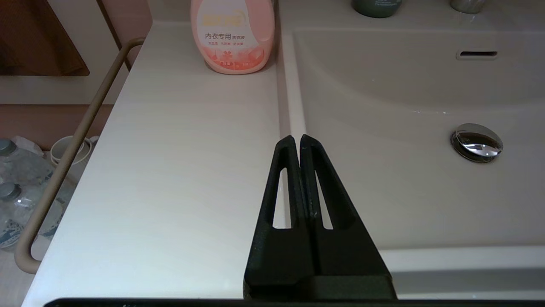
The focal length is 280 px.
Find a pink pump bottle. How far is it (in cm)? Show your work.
Location: (232, 36)
Opposite edges: (193, 37), (273, 37)
Span in the image = 273 - 193 = 80 px
Physical span: about 11.5 cm
Depth = focal length * physical span / span in the image = 280 * 11.5 / 80 = 40.2 cm
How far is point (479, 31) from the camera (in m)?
0.439
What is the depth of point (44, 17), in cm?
50.0
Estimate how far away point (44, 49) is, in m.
0.538
